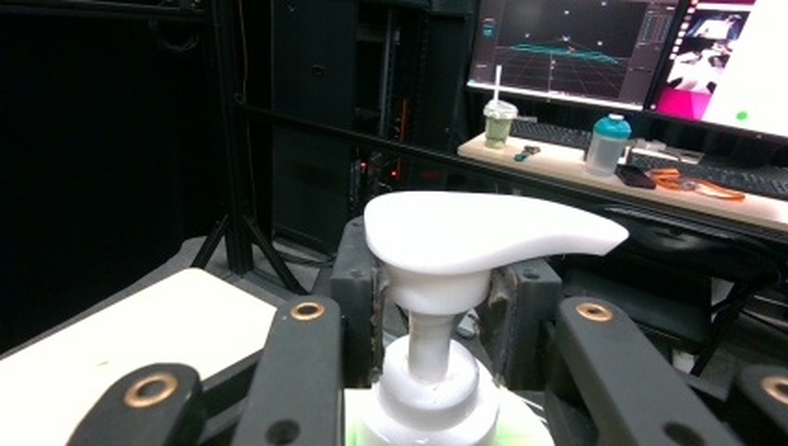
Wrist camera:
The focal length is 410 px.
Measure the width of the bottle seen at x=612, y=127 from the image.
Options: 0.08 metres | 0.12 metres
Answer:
0.08 metres
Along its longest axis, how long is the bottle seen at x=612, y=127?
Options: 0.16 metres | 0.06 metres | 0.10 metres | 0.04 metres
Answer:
0.16 metres
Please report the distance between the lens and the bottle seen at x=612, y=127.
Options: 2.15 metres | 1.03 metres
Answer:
1.03 metres
